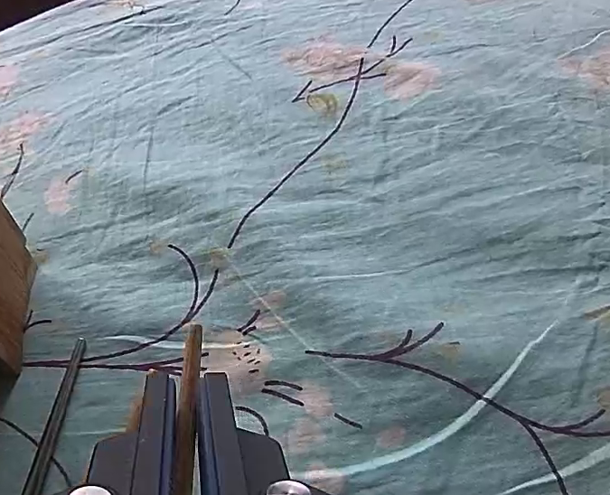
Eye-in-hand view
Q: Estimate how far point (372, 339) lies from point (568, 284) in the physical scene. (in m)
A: 0.069 meters
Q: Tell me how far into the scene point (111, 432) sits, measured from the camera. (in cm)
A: 16.4 centimeters
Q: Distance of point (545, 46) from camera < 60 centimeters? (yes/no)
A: Yes
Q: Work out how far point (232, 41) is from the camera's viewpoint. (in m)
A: 0.304 meters
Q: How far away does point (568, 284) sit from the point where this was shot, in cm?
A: 17.0 centimeters
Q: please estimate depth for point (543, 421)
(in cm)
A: 14.4 centimeters
